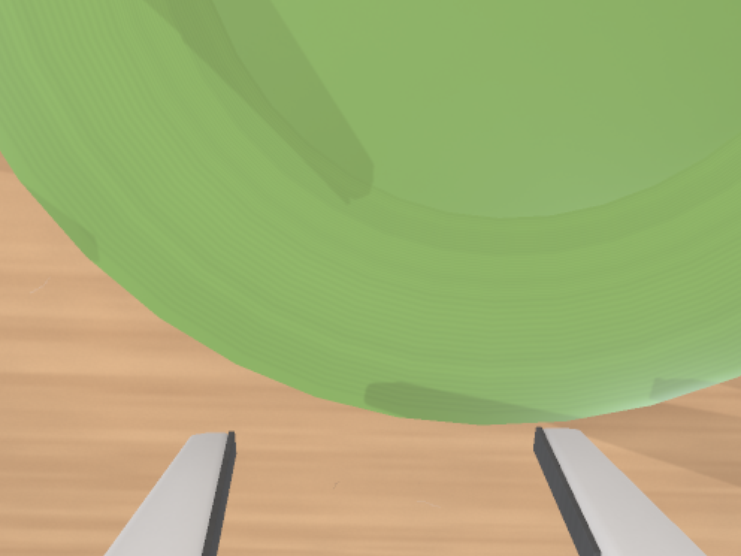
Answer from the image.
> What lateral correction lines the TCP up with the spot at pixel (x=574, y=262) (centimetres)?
4.6 cm right.
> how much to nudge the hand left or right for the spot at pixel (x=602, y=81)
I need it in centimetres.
4.8 cm right.
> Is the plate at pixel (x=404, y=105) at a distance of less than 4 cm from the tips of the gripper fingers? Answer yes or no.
No.
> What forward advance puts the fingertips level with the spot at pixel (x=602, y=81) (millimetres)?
37 mm.
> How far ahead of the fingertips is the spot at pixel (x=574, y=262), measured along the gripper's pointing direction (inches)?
1.3 in.
